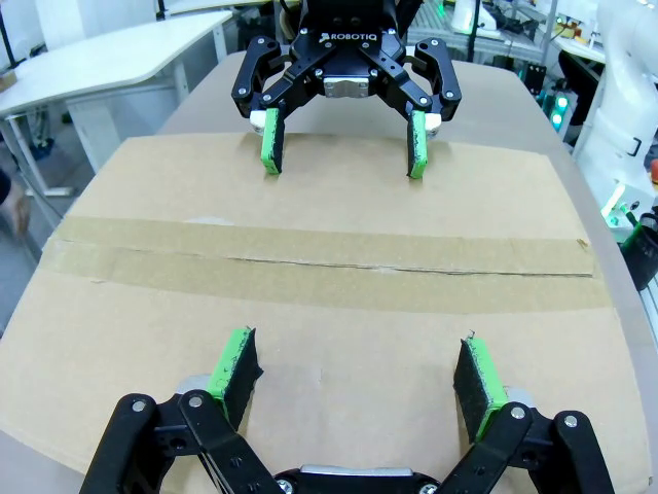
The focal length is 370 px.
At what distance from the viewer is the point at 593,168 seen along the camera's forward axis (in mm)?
564

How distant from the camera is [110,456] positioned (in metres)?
0.069

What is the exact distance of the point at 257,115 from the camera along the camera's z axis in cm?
24.7

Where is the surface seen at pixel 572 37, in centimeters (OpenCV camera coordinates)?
(120.4, -116.6, 136.7)

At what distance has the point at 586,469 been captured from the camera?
0.227 ft

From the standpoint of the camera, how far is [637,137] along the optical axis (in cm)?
45.1

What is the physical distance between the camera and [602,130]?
50.7 centimetres

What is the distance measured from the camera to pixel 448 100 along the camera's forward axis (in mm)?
234

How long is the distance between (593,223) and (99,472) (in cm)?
45.7

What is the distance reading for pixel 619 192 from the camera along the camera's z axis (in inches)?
20.81

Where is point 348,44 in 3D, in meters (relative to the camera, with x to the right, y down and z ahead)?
(0.009, -0.167, 0.247)

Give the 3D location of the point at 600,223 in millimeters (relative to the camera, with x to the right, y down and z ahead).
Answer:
(302, -48, 349)

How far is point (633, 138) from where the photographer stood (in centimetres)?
45.7
